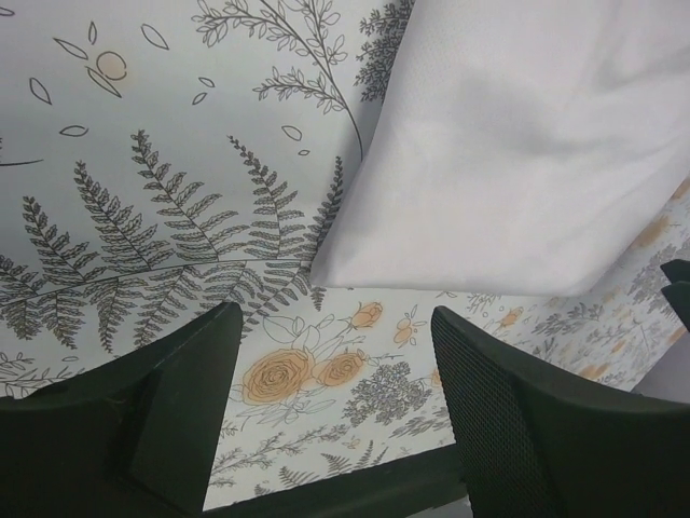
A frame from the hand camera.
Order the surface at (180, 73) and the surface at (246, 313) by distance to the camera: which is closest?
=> the surface at (180, 73)
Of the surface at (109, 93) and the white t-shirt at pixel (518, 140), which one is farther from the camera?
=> the white t-shirt at pixel (518, 140)
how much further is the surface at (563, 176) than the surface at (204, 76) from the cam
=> 91 millimeters
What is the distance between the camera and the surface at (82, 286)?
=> 145 millimeters
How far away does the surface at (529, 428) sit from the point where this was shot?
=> 73 millimeters
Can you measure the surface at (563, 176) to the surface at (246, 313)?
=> 174 millimeters
